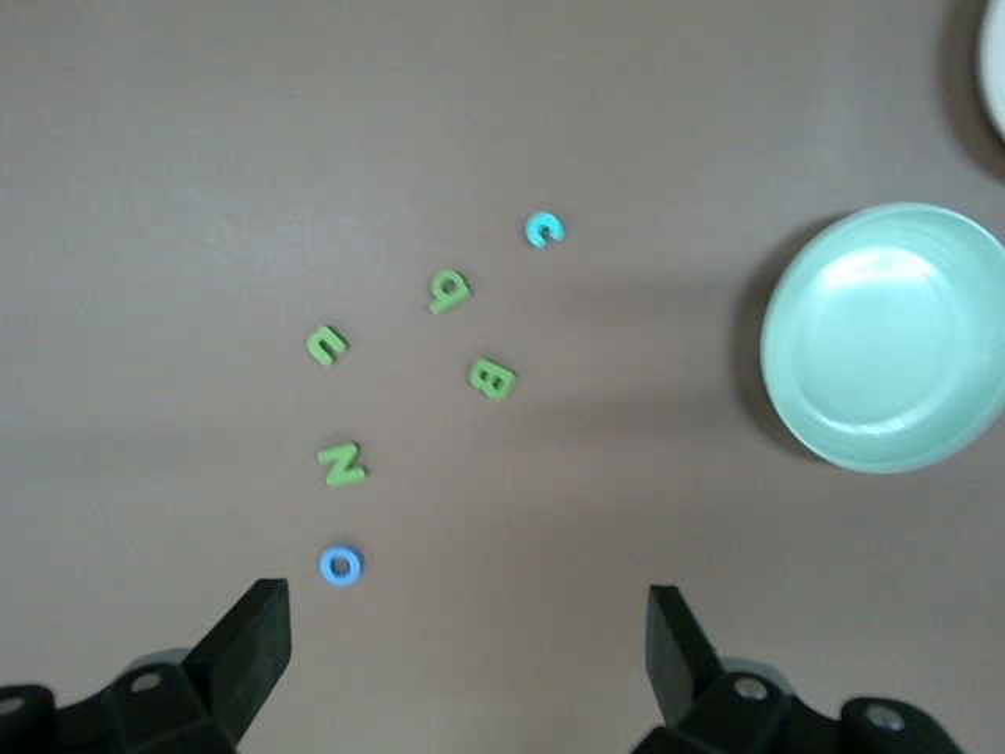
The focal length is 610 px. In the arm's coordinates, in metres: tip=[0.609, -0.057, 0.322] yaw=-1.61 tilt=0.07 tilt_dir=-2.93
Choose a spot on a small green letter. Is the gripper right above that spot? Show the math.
Small green letter: at (490, 377)
Spot straight below the gripper: (486, 399)
Error right in the image ≈ 0.003 m
Error up in the image ≈ 0.018 m
Image right, in the arm's axes = (cos(yaw), sin(yaw)) = (cos(-1.61), sin(-1.61)) = (-0.039, -0.999)
Image up, in the arm's axes = (-sin(yaw), cos(yaw)) = (0.999, -0.039)
Move = error right · image right + error up · image up = 0.003 · (-0.039, -0.999) + 0.018 · (0.999, -0.039) = (0.018, -0.004) m
Target = tip + move = (0.609, -0.057) + (0.018, -0.004) = (0.627, -0.061) m
Distance to move = √(0.018² + (-0.004)²) = 0.018 m
Lined up (within 0.02 m)? 0.018 < 0.02, so yes
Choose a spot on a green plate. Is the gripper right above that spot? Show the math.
Green plate: at (884, 333)
Spot straight below the gripper: (486, 399)
Error right in the image ≈ 0.308 m
Error up in the image ≈ 0.046 m
Image right, in the arm's axes = (cos(yaw), sin(yaw)) = (cos(-1.61), sin(-1.61)) = (-0.039, -0.999)
Image up, in the arm's axes = (-sin(yaw), cos(yaw)) = (0.999, -0.039)
Move = error right · image right + error up · image up = 0.308 · (-0.039, -0.999) + 0.046 · (0.999, -0.039) = (0.034, -0.309) m
Target = tip + move = (0.609, -0.057) + (0.034, -0.309) = (0.643, -0.366) m
Distance to move = √(0.034² + (-0.309)²) = 0.311 m
Lined up (within 0.02 m)? 0.311 ≥ 0.02, so no
